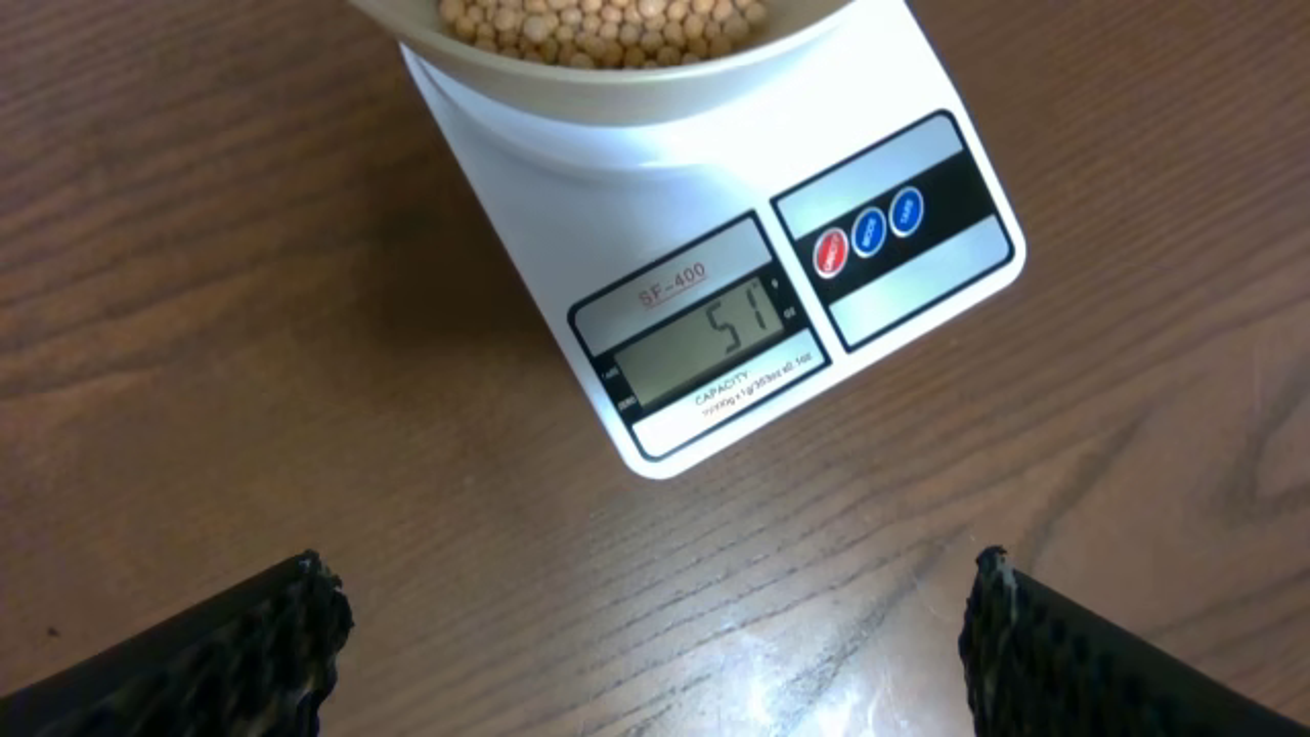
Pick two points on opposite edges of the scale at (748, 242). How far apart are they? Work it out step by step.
Physical span ~ 15.4 cm
Edges: (519, 273), (930, 47)
Span in the image = sqrt((930 - 519)**2 + (273 - 47)**2) = 469 px
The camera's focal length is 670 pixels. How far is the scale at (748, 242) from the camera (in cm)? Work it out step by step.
Depth = focal length * physical span / span in the image = 670 * 15.4 / 469 = 22.0 cm
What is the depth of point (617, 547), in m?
0.218
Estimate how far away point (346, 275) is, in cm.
21.2
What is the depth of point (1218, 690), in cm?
6.3
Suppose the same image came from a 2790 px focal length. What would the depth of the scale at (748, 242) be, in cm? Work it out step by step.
Depth = focal length * physical span / span in the image = 2790 * 15.4 / 469 = 91.6 cm
